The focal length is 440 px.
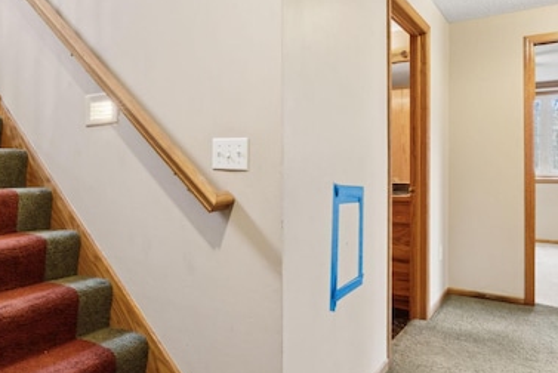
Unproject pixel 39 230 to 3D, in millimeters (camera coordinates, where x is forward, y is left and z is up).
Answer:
(2110, 1169, -210)

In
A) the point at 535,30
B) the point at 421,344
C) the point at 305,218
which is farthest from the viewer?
the point at 535,30

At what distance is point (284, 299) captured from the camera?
149cm

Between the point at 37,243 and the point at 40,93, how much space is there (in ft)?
2.70

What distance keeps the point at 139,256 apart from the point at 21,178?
3.15 ft

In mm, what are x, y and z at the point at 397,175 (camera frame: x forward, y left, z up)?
(3955, -1052, 106)

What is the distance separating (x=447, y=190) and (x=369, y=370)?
6.62 ft

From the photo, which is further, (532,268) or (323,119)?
(532,268)

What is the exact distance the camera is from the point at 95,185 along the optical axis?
6.44 ft

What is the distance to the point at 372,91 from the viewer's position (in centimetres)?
223

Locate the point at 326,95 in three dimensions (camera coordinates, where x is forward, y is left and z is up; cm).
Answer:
(175, -19, 37)

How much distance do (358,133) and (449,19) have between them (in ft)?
7.21

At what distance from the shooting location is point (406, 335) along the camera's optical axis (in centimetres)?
295

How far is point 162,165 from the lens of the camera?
1703 millimetres

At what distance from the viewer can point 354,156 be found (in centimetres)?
204

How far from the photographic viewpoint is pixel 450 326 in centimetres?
311

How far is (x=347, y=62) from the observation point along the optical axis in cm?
194

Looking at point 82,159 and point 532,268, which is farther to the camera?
point 532,268

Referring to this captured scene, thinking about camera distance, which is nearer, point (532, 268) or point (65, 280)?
point (65, 280)

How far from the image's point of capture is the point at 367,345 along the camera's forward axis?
7.31 ft

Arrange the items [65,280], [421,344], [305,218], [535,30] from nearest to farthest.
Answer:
[305,218] → [65,280] → [421,344] → [535,30]

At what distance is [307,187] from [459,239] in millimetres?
2625

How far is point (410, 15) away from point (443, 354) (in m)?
2.07
